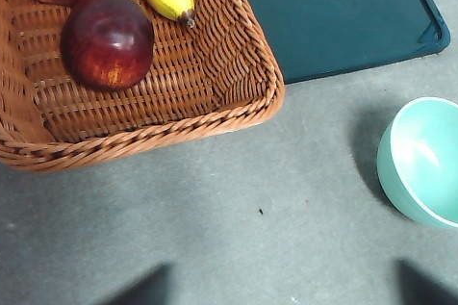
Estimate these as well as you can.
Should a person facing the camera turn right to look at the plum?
yes
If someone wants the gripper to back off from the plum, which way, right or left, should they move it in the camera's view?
right
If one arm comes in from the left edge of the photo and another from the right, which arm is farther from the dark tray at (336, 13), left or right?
left
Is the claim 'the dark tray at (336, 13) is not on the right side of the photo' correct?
no
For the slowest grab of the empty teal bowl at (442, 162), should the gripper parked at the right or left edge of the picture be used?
left
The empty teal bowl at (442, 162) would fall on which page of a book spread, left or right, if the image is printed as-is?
right
